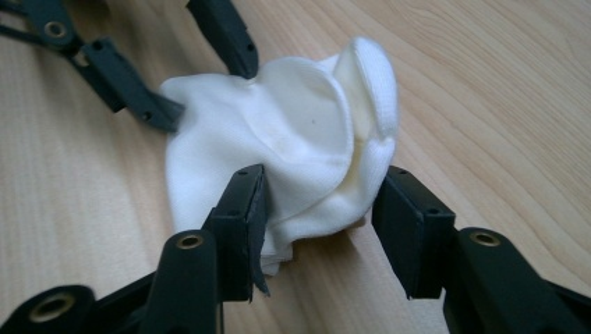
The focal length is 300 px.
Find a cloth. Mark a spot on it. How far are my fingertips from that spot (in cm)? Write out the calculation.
Where the fingertips would meet: at (318, 184), depth ≈ 11.2 cm
Cloth: at (292, 138), depth ≈ 9.9 cm
Forward = object depth - fingertip depth = 9.9 - 11.2 = -1.3 cm
Right of the fingertips ≈ -1.0 cm
Down from the fingertips ≈ -1.6 cm
Total distance = √(forward² + right² + down²) = √((-1.3)² + (-1.0)² + (-1.6)²) = 2.3 cm
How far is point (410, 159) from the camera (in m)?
0.140
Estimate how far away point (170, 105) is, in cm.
11.8
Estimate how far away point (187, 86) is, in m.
0.114
